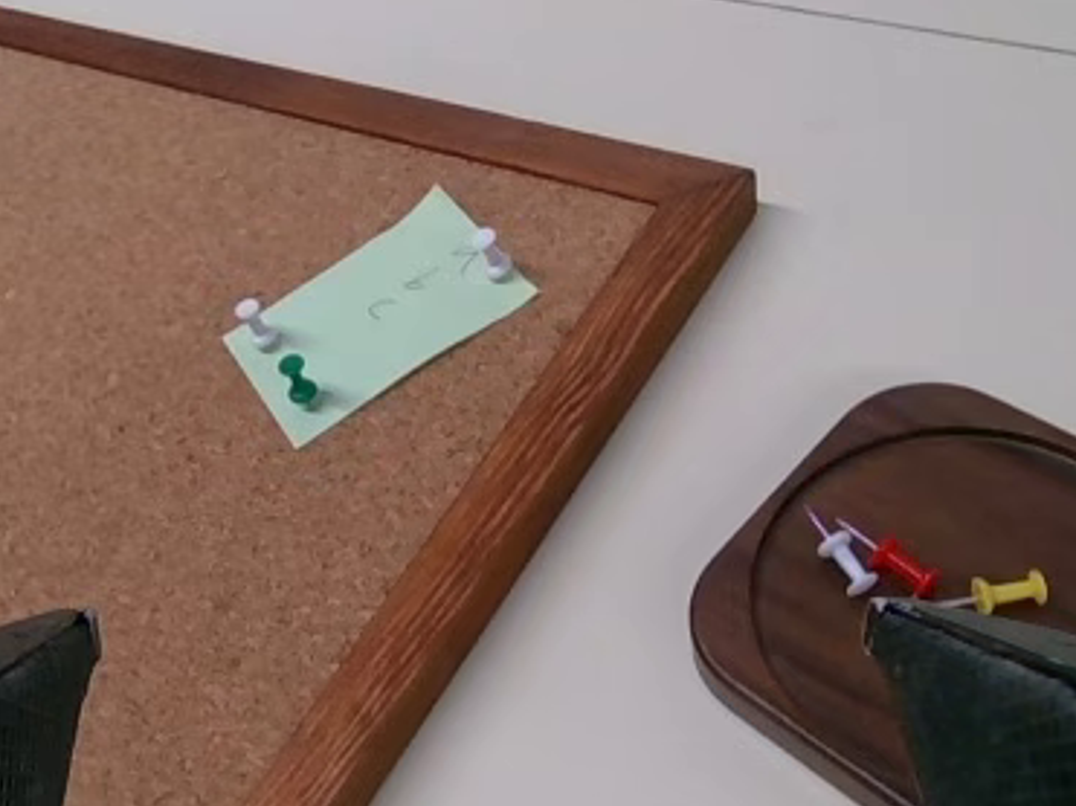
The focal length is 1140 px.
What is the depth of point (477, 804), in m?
0.244
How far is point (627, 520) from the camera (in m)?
0.269
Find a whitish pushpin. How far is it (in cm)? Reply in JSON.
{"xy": [839, 546], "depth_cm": 24.3}
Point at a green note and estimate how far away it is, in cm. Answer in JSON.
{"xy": [407, 294], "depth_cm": 30.9}
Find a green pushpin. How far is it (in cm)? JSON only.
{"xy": [305, 392], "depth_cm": 29.7}
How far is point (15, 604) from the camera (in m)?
0.291
